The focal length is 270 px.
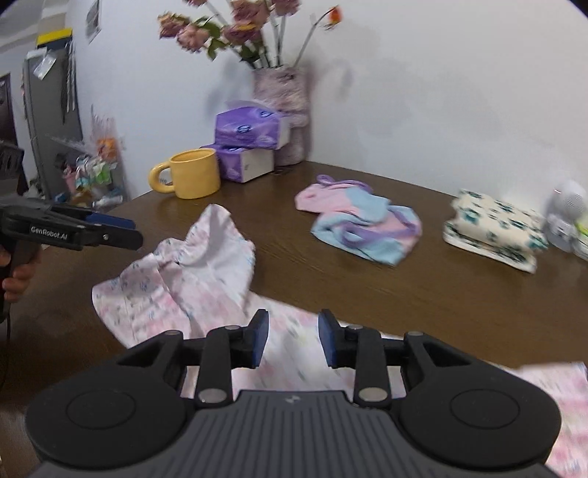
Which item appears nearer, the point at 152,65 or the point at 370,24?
the point at 370,24

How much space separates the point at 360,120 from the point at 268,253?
16.91 inches

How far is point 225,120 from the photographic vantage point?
0.498m

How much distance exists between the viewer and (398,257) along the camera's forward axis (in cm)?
32.6

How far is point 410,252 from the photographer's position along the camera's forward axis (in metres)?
0.346

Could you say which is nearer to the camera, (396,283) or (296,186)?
(396,283)

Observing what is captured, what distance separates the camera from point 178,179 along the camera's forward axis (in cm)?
48.3

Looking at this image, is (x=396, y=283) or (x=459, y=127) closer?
(x=396, y=283)

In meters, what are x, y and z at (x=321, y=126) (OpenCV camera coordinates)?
(0.069, -0.312, 0.650)

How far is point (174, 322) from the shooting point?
22.3 centimetres

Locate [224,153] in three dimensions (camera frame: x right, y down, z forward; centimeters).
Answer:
(-14.2, -19.6, 52.4)

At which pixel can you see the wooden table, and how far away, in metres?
(422, 294), 0.278 metres

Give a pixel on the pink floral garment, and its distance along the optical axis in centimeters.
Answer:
(206, 273), 30.1 centimeters

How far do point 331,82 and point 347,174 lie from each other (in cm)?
23.5

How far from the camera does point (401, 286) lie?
0.292 metres

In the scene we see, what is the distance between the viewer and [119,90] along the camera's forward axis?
116.3cm

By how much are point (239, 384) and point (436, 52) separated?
2.108 feet

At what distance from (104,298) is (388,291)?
0.320 meters

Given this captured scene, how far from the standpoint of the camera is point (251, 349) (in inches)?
3.52
